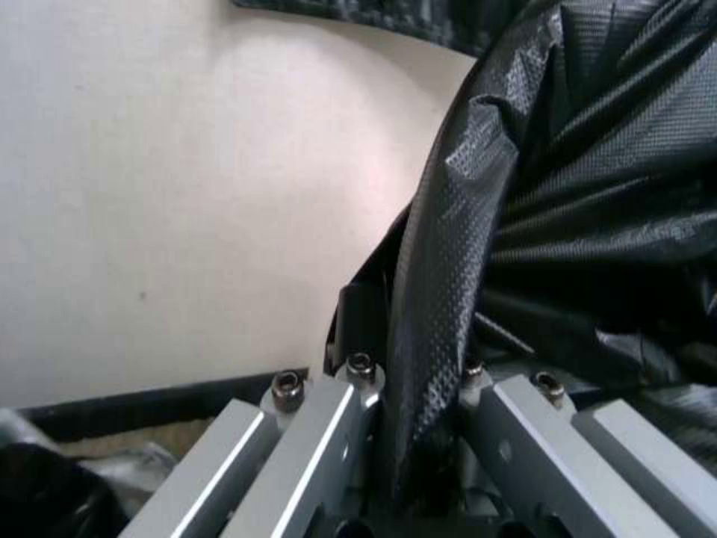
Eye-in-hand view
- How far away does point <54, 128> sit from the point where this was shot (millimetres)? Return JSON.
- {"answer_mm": 264}
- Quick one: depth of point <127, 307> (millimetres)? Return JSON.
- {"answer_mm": 363}
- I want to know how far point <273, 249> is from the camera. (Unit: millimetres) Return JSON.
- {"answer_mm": 384}
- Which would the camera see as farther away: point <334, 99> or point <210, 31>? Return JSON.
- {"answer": "point <334, 99>"}
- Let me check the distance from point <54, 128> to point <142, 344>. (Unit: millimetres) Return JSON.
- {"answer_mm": 189}
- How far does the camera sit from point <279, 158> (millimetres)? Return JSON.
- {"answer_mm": 333}
